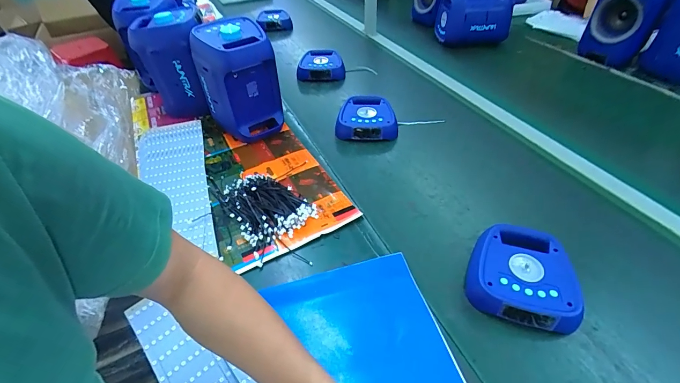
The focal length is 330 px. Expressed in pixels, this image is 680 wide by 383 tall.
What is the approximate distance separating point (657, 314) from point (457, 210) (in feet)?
1.110

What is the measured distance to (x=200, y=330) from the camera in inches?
13.97

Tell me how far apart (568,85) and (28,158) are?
131.9cm

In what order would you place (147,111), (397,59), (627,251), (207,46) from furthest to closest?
(397,59) → (147,111) → (207,46) → (627,251)

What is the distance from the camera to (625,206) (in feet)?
2.018

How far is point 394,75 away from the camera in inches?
41.85

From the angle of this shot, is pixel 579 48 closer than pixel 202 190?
No

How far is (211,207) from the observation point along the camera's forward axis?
0.675 meters

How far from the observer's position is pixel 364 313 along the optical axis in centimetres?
51.9

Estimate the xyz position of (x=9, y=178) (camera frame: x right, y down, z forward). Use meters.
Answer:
(-0.178, -0.007, 0.179)

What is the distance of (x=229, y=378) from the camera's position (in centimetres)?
45.4

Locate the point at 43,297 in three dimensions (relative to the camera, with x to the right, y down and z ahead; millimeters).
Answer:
(-180, 64, 202)

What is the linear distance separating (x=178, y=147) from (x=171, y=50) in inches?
8.63

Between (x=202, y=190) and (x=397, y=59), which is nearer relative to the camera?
(x=202, y=190)

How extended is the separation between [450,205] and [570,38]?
0.853 metres

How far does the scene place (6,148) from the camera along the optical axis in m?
0.179

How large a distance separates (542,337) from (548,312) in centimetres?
4.2

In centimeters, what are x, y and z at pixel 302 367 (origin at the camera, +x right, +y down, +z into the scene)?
(-3.9, 18.2, 34.4)

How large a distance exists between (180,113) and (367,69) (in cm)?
57.7

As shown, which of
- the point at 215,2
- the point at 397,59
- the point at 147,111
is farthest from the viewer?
the point at 215,2

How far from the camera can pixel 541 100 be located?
114.2cm

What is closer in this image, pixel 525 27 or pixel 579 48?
pixel 579 48

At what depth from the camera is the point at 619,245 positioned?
581 mm
